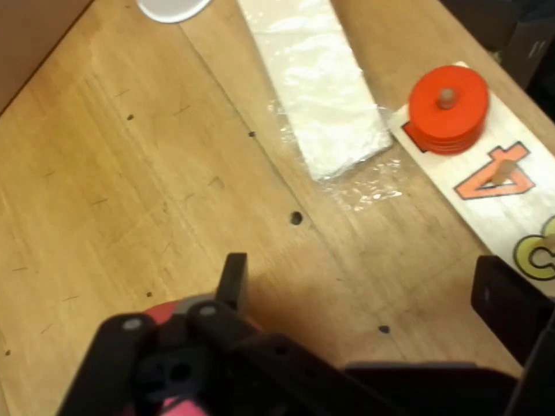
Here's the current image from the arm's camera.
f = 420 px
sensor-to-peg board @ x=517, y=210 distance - 22.2 cm
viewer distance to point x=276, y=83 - 27.3 cm
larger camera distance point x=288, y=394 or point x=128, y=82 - Point x=128, y=82
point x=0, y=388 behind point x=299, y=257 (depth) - 10.7 cm
